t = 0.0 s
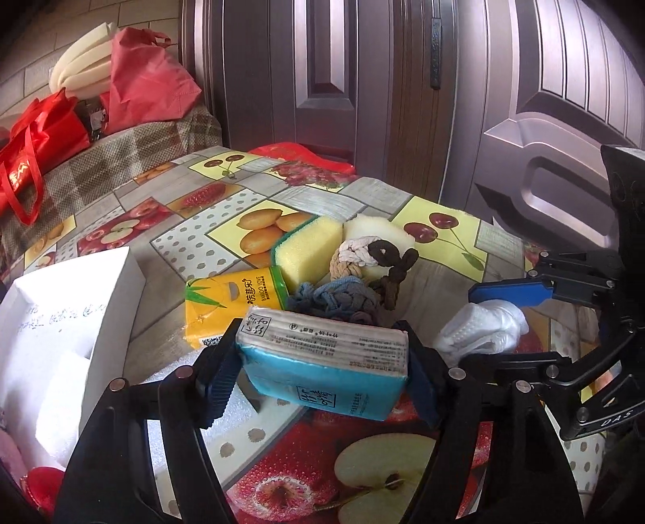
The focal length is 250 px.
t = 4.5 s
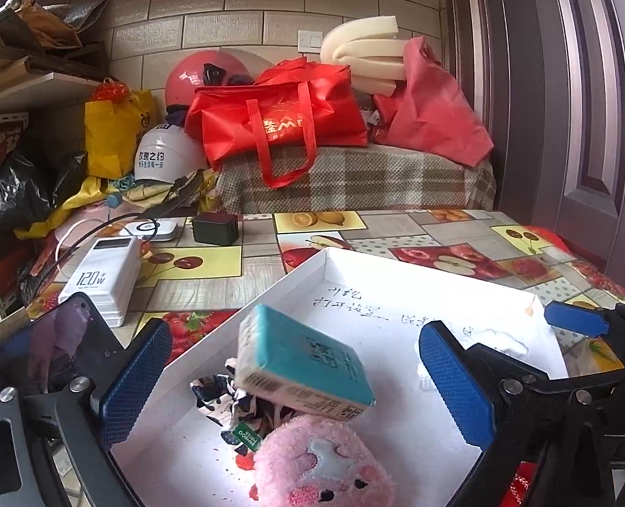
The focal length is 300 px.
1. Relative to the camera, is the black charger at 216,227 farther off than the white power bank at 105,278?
Yes
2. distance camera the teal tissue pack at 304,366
12.8 centimeters
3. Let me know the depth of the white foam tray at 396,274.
30.8 centimeters
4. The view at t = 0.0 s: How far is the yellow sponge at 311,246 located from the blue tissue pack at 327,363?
10.8 centimeters
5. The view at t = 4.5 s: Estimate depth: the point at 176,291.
30.7 centimeters
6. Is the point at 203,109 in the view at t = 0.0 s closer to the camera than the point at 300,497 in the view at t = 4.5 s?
No
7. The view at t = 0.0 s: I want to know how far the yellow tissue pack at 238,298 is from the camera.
15.6 centimeters
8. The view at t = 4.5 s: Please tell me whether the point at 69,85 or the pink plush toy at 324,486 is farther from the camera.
The point at 69,85
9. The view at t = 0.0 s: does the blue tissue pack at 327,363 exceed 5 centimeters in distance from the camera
Yes
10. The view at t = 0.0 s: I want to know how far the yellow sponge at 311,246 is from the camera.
18.4 centimeters
